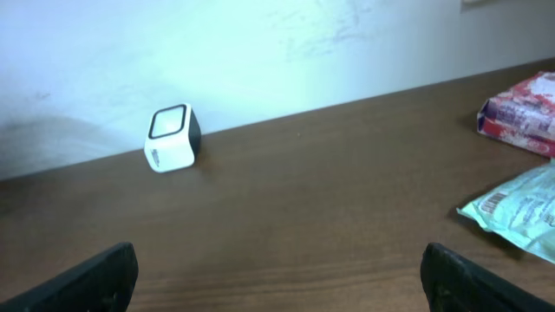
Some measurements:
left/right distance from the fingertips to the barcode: 0.200 m right
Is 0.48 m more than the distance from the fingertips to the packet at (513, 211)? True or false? true
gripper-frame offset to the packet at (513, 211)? 0.207 m right, then 0.074 m down, then 0.130 m forward
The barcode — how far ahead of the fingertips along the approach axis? approximately 0.148 m
